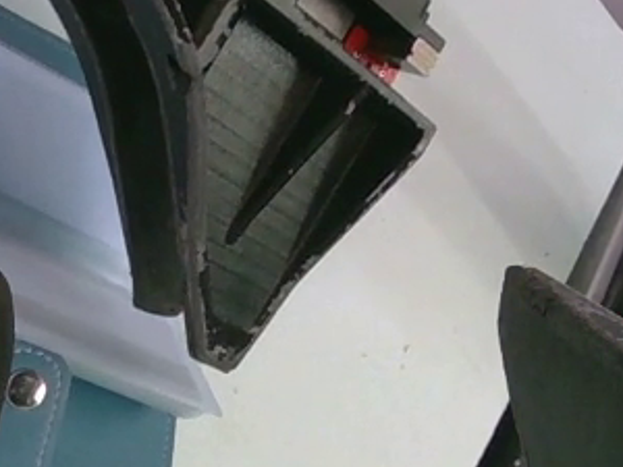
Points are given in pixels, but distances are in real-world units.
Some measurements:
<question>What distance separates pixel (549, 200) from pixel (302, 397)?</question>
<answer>22.7cm</answer>
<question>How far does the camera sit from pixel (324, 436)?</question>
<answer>33.2cm</answer>
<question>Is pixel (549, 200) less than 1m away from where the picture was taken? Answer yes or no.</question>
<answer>yes</answer>
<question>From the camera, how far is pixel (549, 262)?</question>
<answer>47.3cm</answer>
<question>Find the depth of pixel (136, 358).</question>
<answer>25.9cm</answer>
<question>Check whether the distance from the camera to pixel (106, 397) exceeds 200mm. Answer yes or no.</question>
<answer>yes</answer>
